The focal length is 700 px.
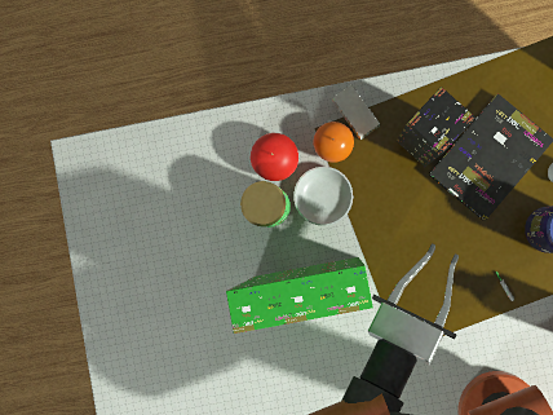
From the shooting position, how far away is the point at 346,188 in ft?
3.996

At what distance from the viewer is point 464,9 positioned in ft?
7.068

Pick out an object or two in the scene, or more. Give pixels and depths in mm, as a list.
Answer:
- box (434, 127): 1014 mm
- book (491, 157): 1188 mm

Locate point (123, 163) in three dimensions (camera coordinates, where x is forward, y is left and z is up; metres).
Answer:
(1.270, 0.274, 0.079)

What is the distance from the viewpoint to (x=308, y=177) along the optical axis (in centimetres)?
122.6

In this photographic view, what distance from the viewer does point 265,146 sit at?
1173mm

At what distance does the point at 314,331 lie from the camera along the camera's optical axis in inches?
48.36

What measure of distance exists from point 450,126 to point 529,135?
9.79 inches

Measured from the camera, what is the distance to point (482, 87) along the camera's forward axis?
1.217 m

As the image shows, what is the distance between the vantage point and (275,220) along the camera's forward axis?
1132 mm

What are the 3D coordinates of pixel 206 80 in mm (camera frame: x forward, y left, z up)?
(2219, 222, 401)

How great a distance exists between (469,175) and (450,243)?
0.124 m

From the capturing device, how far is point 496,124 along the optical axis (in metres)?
1.189
